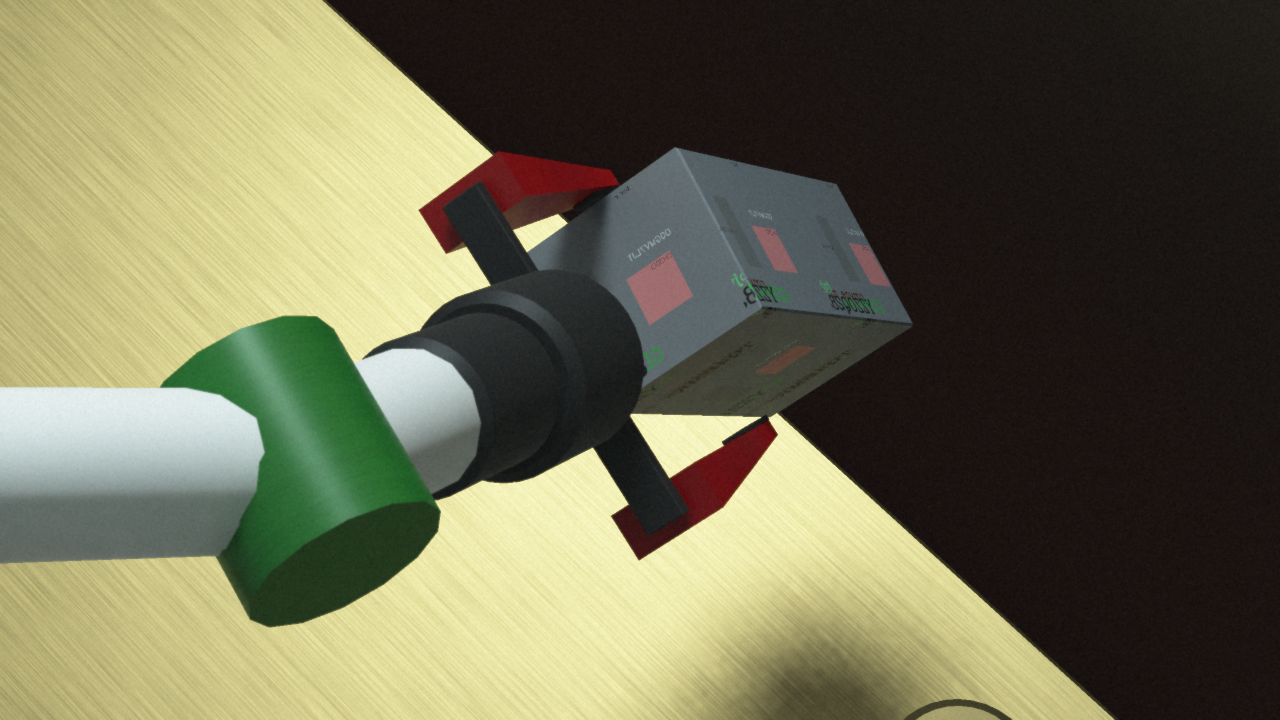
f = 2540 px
Euclidean distance the box at pixel (732, 282) to pixel (79, 473) = 334 millimeters
Euclidean distance pixel (235, 485) to pixel (1056, 645) = 1310 millimeters
Euclidean distance pixel (695, 75) to pixel (285, 513) = 993 millimeters
Euclidean distance pixel (964, 710) to pixel (210, 485) = 494 millimeters
lens-to-box at pixel (732, 282) distance = 891 millimeters
farther item, pixel (210, 485) vs pixel (964, 710) = pixel (964, 710)
pixel (1056, 645) distance to camera = 1861 millimeters
pixel (79, 473) vs pixel (695, 75) nearer = pixel (79, 473)
